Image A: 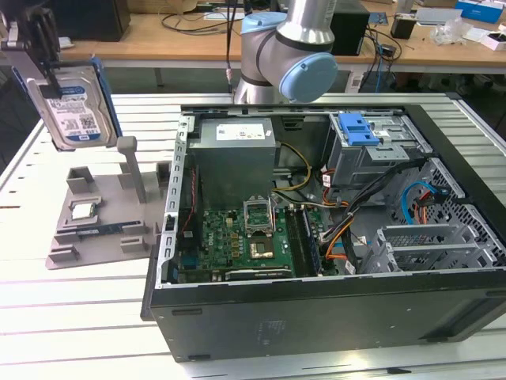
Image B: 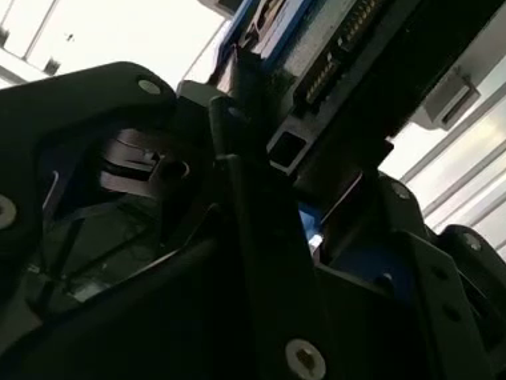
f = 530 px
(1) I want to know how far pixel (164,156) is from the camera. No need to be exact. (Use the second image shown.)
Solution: approx. 11 cm
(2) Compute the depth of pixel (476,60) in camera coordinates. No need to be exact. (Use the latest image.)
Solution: approx. 36 cm
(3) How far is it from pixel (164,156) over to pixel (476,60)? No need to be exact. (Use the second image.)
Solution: approx. 31 cm
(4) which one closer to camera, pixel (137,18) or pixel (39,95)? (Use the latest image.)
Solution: pixel (39,95)
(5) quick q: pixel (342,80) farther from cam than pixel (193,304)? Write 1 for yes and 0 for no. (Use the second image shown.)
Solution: 1
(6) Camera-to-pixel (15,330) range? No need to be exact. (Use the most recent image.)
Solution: approx. 7 cm
